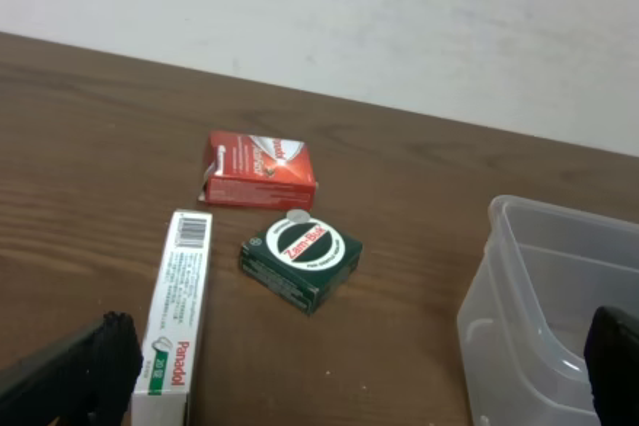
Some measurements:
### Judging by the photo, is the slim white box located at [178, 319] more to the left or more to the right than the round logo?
Left

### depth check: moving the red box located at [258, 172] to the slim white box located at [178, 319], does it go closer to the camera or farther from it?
Closer

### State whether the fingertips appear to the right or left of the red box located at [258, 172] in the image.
Right

